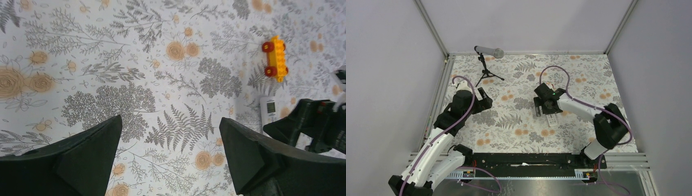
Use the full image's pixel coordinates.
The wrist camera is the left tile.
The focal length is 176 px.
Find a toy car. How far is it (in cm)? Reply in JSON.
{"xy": [275, 57], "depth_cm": 44.5}
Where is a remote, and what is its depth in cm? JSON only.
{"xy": [269, 109], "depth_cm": 43.7}
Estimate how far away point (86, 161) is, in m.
0.091
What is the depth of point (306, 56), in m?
0.542
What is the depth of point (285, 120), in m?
0.326
